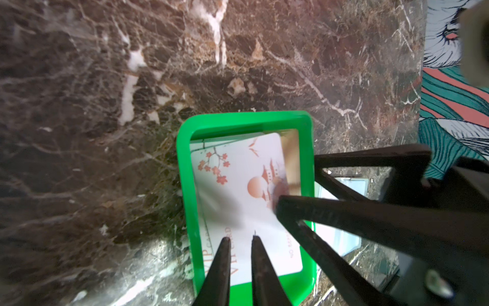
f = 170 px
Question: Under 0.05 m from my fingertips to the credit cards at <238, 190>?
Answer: yes

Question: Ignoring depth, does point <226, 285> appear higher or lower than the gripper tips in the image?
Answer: lower

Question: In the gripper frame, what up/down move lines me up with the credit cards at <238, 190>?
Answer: up by 0.021 m

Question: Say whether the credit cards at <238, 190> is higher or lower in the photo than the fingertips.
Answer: higher

